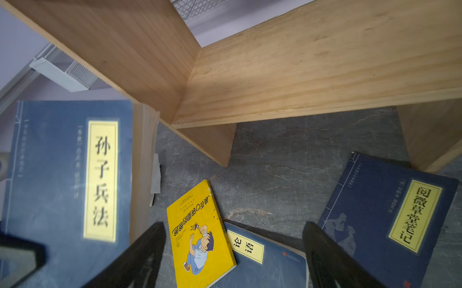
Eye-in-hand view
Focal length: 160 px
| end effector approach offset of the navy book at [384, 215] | 0.112 m |
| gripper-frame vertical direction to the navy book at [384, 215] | down |
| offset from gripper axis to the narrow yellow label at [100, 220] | 0.107 m to the left and 0.027 m down |
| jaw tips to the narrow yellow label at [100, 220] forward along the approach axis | 0.029 m |
